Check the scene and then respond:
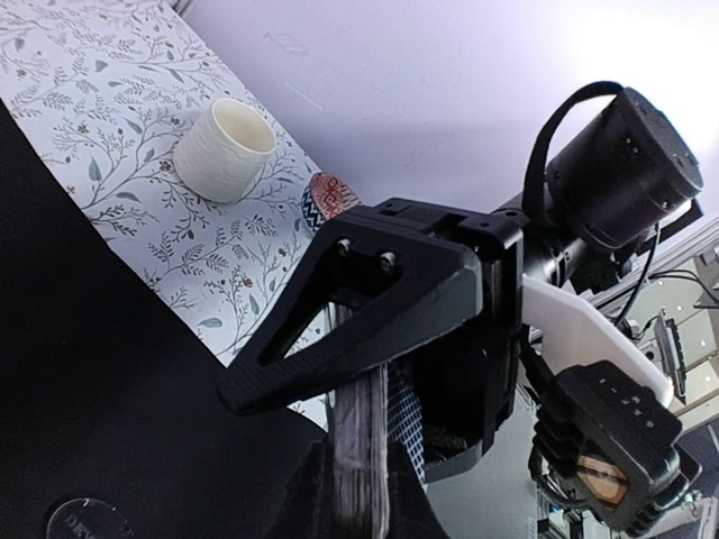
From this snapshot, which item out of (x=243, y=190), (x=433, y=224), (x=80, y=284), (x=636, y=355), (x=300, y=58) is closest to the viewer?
(x=636, y=355)

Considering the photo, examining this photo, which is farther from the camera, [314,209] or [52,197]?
[314,209]

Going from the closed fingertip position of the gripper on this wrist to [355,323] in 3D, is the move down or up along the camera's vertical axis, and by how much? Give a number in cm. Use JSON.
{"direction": "up", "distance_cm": 3.5}

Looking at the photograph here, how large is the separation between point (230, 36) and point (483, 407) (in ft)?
2.586

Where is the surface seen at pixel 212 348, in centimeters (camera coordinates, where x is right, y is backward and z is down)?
(-13.0, -32.5, 7.6)

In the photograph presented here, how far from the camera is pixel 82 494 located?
174 mm

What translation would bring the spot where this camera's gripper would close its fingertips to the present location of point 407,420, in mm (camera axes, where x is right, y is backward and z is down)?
(17, -31, 2)

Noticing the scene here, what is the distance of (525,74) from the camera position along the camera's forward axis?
558 millimetres

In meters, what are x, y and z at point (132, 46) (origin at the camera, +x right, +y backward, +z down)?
(-0.333, -0.437, -0.323)

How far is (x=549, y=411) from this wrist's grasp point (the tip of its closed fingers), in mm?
58

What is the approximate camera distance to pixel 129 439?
223mm

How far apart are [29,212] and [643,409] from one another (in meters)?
0.393

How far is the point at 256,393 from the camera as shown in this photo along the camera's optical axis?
0.326ft

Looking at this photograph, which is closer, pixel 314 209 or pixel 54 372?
pixel 54 372

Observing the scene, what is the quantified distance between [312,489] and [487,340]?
77 mm

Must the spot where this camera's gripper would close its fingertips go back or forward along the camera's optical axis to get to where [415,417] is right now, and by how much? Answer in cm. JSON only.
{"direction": "forward", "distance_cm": 4.0}

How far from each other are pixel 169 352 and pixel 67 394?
96 mm

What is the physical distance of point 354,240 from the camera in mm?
132

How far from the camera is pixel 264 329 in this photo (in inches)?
4.65

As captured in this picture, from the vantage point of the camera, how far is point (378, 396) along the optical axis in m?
0.096

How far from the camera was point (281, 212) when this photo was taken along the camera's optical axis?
51.3 cm

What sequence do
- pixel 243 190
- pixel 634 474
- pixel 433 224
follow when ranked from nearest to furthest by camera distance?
pixel 634 474 < pixel 433 224 < pixel 243 190

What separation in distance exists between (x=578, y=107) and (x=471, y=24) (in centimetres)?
23.3

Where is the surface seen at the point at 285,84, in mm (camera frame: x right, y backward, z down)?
(-135, -674, -346)

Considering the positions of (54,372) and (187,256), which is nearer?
(54,372)

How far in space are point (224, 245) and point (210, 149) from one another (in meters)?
0.104

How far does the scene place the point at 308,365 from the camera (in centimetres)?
10.0
